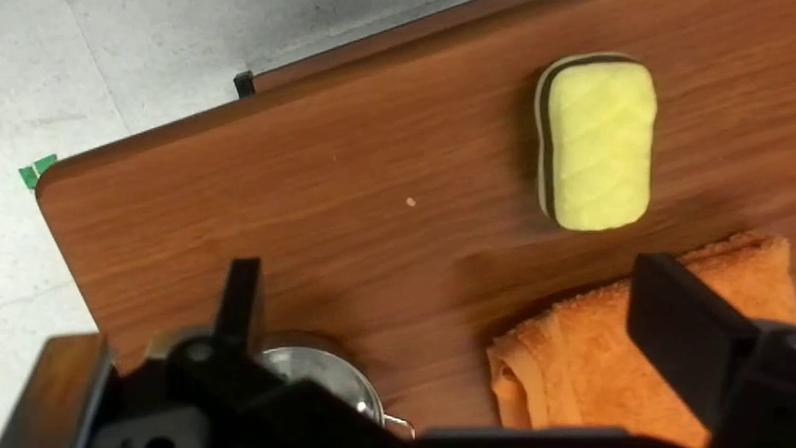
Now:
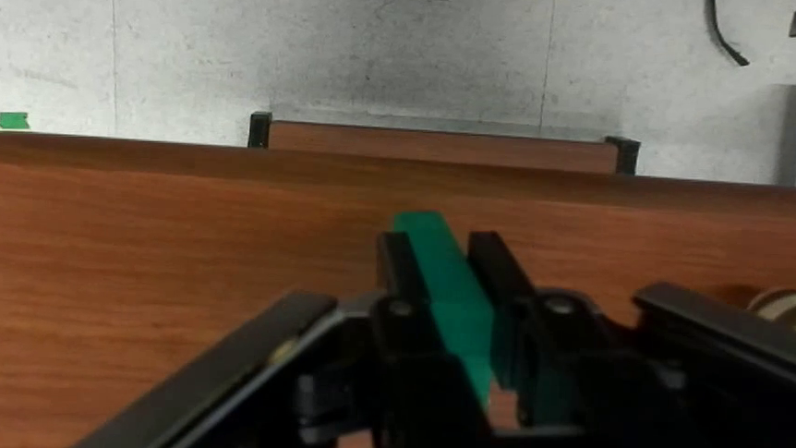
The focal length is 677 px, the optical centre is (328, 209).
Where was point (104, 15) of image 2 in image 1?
[80, 47]
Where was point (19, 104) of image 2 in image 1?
[46, 149]
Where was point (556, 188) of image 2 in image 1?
[398, 56]
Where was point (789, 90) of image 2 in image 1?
out of view
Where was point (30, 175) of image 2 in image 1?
[86, 178]
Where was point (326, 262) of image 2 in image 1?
[279, 159]
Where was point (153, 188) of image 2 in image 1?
[159, 156]
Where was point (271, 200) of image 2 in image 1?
[230, 135]
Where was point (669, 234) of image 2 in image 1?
[478, 55]
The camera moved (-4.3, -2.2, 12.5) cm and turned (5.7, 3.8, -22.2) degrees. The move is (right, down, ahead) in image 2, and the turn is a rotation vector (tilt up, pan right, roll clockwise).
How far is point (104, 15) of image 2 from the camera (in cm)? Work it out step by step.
Same point in image 1: (80, 47)
Lens distortion: small
Without the rotation = (80, 47) rotated by (-5.7, -3.8, 22.2) degrees = (103, 23)
Shift in y = 23 - 15 = 8 px, too small to triangulate
Depth by eye ≈ 94.0 cm
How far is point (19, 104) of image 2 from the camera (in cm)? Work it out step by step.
Same point in image 1: (46, 149)
Lens distortion: small
Without the rotation = (46, 149) rotated by (-5.7, -3.8, 22.2) degrees = (28, 102)
Shift in x = 28 - 19 = 9 px, too small to triangulate
Depth by eye ≈ 96.9 cm
